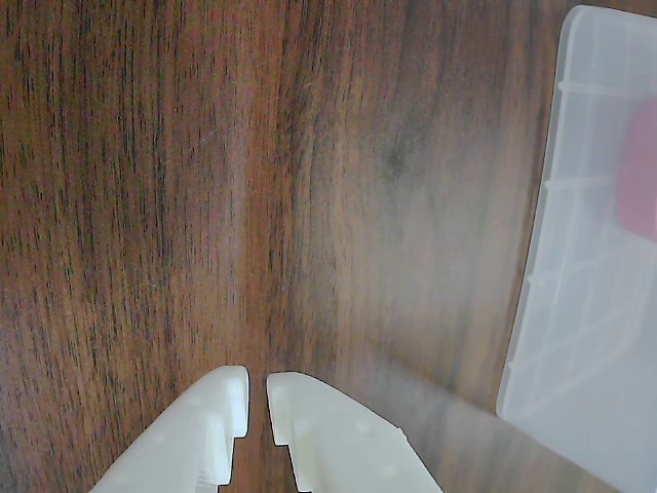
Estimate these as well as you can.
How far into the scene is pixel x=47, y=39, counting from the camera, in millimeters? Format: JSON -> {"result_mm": 104}
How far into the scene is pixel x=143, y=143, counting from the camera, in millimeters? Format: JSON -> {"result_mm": 128}
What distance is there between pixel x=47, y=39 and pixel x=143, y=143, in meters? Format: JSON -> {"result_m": 0.045}
